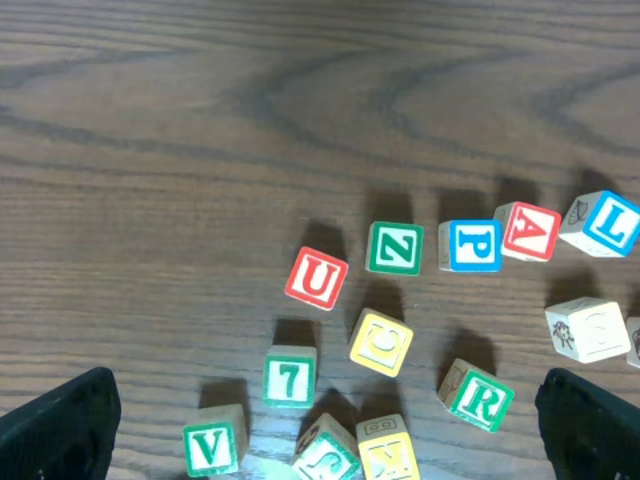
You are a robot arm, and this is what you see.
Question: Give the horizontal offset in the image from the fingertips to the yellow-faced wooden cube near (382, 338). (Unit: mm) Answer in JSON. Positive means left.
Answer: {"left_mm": -34}

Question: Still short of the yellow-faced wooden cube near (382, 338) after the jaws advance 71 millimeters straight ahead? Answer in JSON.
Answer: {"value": true}

